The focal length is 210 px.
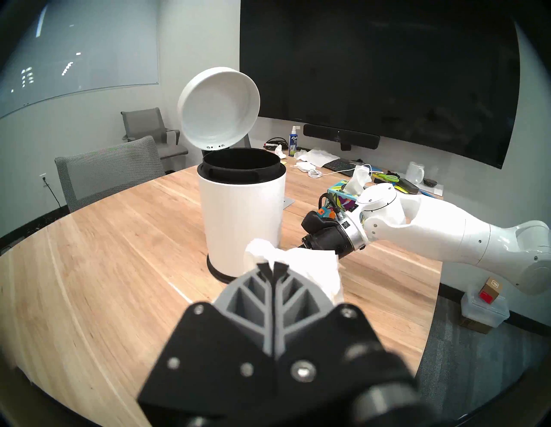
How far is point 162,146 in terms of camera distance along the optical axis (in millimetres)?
2276

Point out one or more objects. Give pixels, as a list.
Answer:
- tissue (309,268)

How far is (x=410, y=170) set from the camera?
104.4 centimetres

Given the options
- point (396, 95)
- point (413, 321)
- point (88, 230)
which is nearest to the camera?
point (413, 321)

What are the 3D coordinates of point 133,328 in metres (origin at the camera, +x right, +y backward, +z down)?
(-0.256, -0.336, 0.213)

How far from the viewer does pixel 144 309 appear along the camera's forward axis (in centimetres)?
37.2

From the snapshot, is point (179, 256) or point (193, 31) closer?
point (179, 256)

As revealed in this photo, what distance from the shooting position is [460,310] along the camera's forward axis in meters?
1.184

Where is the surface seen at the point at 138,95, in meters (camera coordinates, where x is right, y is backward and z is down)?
(-1.513, -2.080, -1.301)

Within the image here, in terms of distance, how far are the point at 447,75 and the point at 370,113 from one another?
418mm

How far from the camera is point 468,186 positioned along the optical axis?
3.240ft

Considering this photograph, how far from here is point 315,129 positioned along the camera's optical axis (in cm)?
126.1

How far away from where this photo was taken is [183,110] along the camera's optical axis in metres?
0.357

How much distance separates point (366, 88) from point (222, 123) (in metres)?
0.932

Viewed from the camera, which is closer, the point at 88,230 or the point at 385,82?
the point at 88,230

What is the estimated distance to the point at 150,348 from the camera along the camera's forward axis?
31.1cm

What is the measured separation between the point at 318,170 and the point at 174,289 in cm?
92.9

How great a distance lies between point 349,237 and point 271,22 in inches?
57.16
